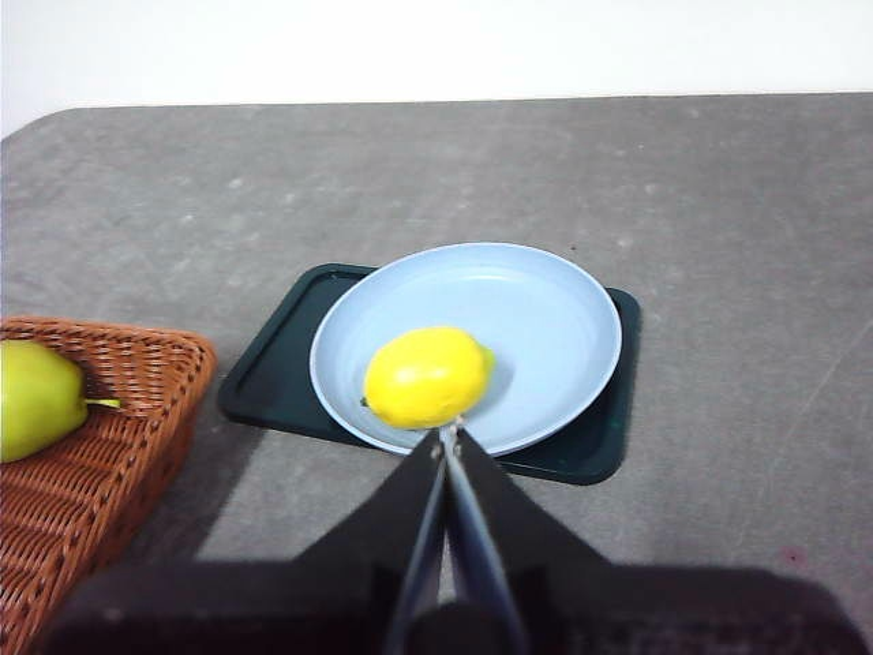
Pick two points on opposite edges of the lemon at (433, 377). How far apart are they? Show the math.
Real span ≈ 7.0 cm
Edges: (366, 377), (489, 377)
Apparent span = 489 - 366 = 123 px
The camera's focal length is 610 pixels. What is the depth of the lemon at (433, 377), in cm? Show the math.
Distance = focal length × real span / apparent span = 610 × 7.0 / 123 = 34.7 cm
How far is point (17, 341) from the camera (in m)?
0.38
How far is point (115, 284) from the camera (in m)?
0.55
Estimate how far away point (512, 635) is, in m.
0.07
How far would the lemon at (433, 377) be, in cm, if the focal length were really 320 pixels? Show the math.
Distance = focal length × real span / apparent span = 320 × 7.0 / 123 = 18.2 cm
